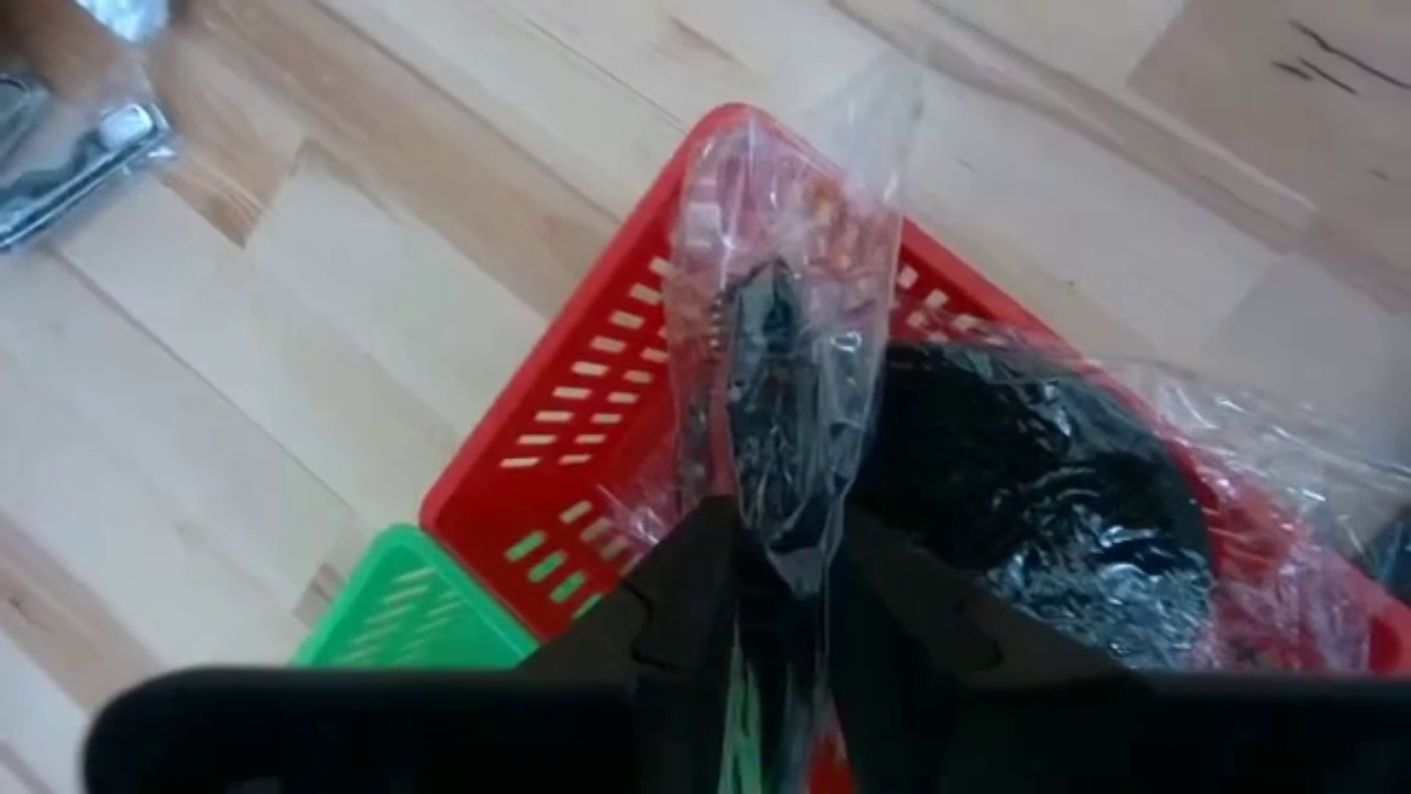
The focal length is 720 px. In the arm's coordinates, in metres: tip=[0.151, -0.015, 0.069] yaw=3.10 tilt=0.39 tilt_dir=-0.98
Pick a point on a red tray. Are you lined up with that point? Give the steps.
Red tray: at (578, 420)
Where the gripper would land: (777, 521)
Gap right in the picture ≈ -0.054 m
Gap up in the picture ≈ 0.011 m
Picture right, in the arm's axes = (cos(yaw), sin(yaw)) = (cos(3.10), sin(3.10)) = (-0.999, 0.042)
Picture up, in the arm's axes = (-sin(yaw), cos(yaw)) = (-0.042, -0.999)
Move = gap right * picture right + gap up * picture up = -0.054 * (-0.999, 0.042) + 0.011 * (-0.042, -0.999) = (0.053, -0.013) m
Goal = tip + move = (0.151, -0.015) + (0.053, -0.013) = (0.204, -0.028) m
Length of the move = sqrt(0.053^2 + (-0.013)^2) = 0.055 m
Lined up (within 0.02 m)? 0.055 >= 0.02, so no
